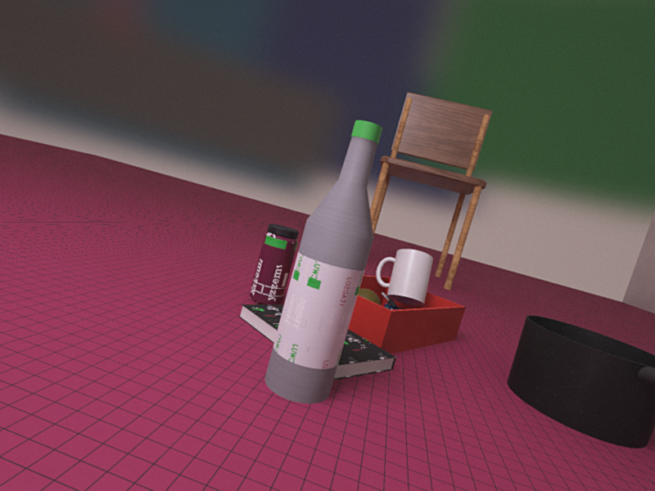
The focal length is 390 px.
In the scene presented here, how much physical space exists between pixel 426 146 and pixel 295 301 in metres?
1.73

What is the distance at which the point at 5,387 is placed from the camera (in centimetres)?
31.6

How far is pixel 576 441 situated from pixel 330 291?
0.39 meters

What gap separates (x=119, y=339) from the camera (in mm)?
446

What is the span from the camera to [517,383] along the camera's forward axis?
61.6 centimetres

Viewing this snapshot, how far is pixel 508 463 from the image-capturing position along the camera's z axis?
407 millimetres

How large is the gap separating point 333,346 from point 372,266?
1.28 metres

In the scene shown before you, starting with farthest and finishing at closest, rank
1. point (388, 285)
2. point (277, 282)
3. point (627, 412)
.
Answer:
point (388, 285)
point (277, 282)
point (627, 412)

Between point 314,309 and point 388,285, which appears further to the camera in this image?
point 388,285

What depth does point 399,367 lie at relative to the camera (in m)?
0.59

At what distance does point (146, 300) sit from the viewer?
23.03 inches

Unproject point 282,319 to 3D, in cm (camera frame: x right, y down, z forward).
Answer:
(-4.8, 8.0, 42.8)

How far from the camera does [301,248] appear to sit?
420mm

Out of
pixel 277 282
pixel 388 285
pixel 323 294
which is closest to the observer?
pixel 323 294

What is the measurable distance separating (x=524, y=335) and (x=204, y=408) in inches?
19.99

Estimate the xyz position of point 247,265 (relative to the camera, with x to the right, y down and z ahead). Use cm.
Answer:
(-20.7, 5.2, 102.3)

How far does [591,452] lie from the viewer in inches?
19.04

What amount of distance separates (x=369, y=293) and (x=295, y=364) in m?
0.36

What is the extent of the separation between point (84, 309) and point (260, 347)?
226 millimetres

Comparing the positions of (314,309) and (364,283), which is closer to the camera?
(314,309)

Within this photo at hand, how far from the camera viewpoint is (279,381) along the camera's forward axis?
1.373 ft

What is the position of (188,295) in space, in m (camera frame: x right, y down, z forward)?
(-0.232, 0.084, 0.659)

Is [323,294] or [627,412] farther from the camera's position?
[627,412]
